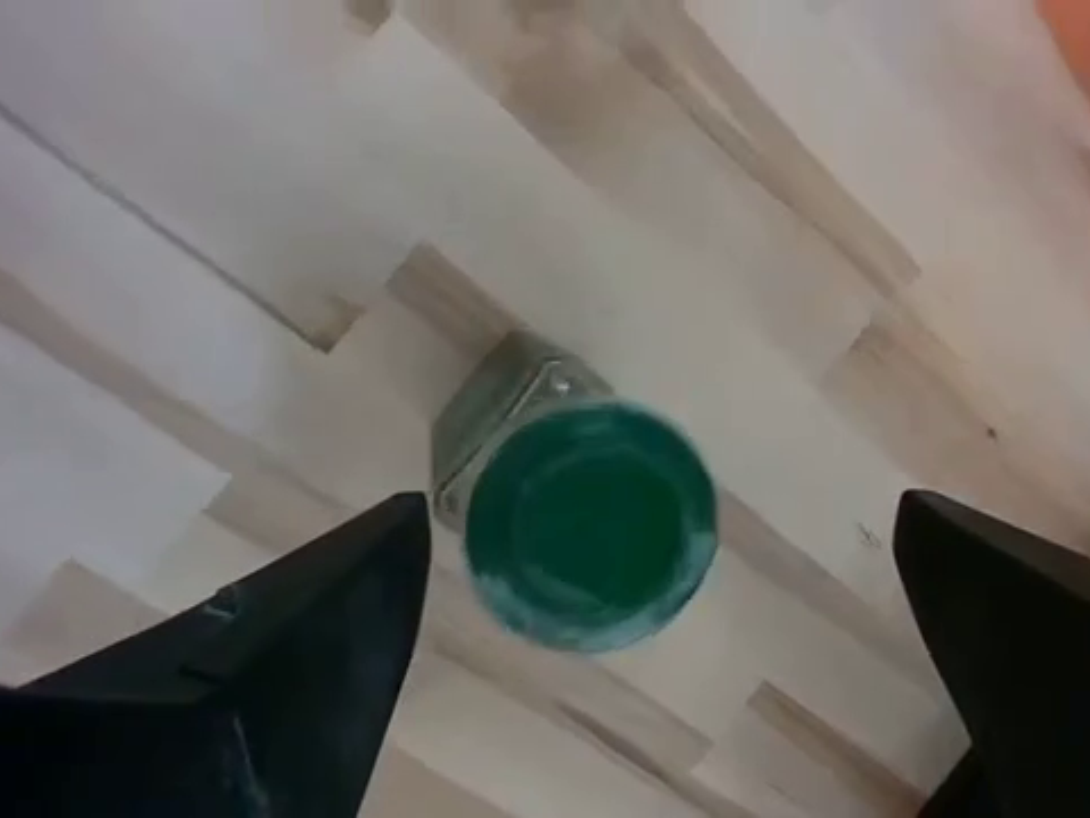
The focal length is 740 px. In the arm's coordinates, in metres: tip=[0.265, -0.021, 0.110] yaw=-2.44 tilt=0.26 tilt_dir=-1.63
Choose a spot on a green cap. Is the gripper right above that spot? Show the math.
Green cap: pixel (587, 523)
Spot straight below the gripper: (658, 497)
Error right in the image ≈ -0.012 m
Error up in the image ≈ -0.004 m
Image right, in the arm's axes = (cos(yaw), sin(yaw)) = (cos(-2.44), sin(-2.44)) = (-0.764, -0.645)
Image up, in the arm's axes = (-sin(yaw), cos(yaw)) = (0.645, -0.764)
Move = error right × image right + error up × image up = -0.012 × (-0.764, -0.645) + (-0.004) × (0.645, -0.764) = (0.007, 0.011) m
New position = tip + move = (0.265, -0.021) + (0.007, 0.011) = (0.272, -0.010) m
Distance to move = √(0.007² + 0.011²) = 0.013 m
Lined up (within 0.02 m)? 0.013 < 0.02, so yes
